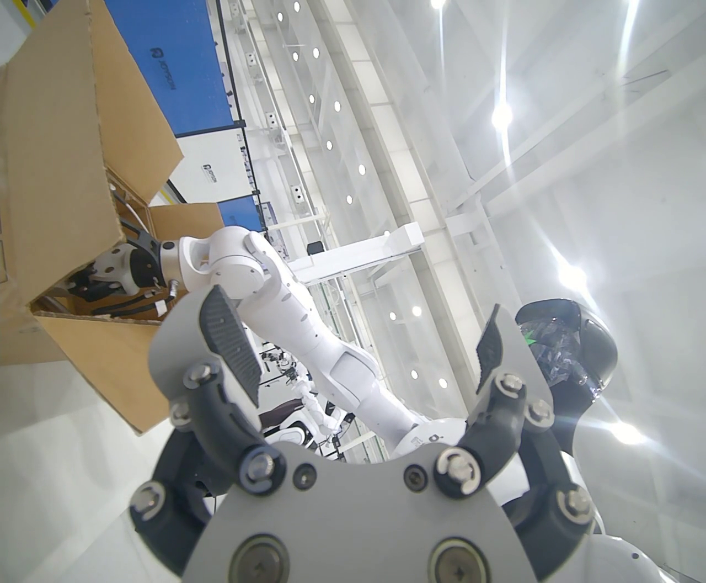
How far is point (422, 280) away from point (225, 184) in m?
4.13

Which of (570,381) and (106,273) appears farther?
(570,381)

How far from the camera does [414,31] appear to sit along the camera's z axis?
14.149ft

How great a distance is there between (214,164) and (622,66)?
466.3 centimetres

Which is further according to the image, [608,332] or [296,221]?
[296,221]

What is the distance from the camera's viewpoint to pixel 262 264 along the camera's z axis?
0.40 meters

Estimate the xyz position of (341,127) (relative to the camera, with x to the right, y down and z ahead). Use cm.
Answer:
(-45.3, -386.7, 611.6)

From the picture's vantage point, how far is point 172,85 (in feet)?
6.83

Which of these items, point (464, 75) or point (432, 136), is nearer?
point (464, 75)

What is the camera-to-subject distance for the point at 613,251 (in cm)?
312.5

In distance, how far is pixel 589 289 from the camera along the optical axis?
11.506ft

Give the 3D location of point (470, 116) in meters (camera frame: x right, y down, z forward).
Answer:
(1.787, -2.856, 4.185)

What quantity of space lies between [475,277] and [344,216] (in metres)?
3.71

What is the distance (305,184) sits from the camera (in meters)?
6.69

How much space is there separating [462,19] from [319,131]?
13.666 feet

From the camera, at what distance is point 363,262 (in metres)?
5.86

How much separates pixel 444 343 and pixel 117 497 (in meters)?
5.73

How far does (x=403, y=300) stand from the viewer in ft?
21.28

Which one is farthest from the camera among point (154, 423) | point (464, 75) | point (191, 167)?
point (464, 75)

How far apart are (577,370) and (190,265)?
620 millimetres

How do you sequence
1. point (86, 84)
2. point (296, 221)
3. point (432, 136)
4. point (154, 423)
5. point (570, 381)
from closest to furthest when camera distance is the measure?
point (86, 84), point (154, 423), point (570, 381), point (432, 136), point (296, 221)

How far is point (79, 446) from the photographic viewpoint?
0.35 m

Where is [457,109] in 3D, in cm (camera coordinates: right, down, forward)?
(163.1, -307.9, 431.9)
